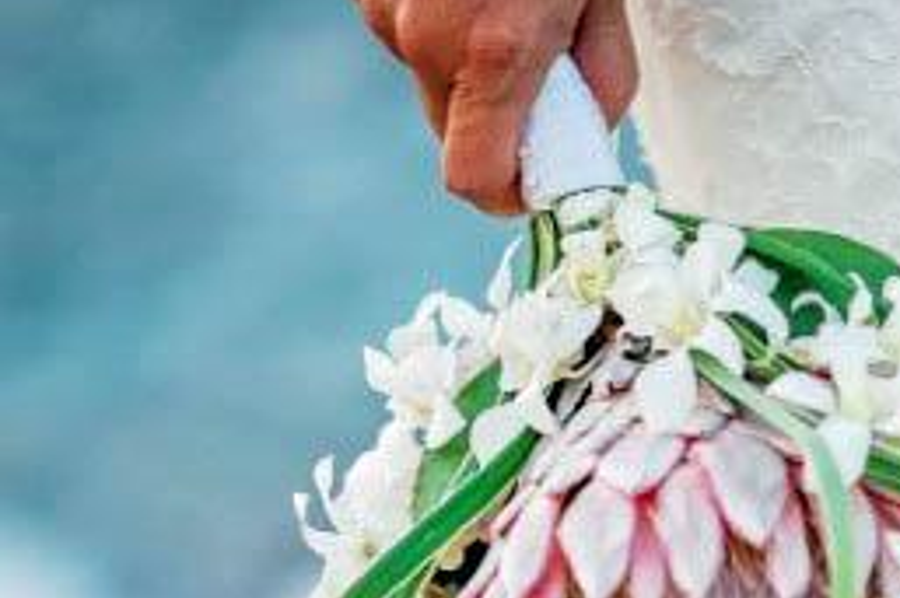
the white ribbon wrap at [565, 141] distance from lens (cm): 113.6
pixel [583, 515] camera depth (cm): 99.5
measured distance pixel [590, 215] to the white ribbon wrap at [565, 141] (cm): 3.8
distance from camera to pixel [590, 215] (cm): 110.9
